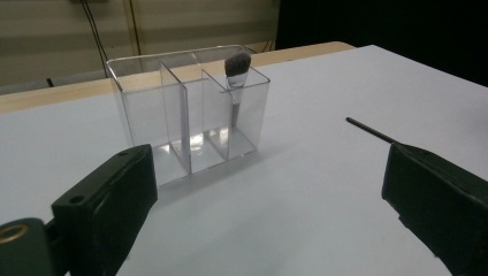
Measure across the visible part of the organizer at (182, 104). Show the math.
Real span ≈ 12.4 cm
Opposite edges: (128, 124), (269, 85)
Apparent span = √((269 - 128)² + (124 - 85)²) = 146 px
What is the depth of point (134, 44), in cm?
133.9
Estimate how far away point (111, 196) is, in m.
0.063
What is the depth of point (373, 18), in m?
1.132
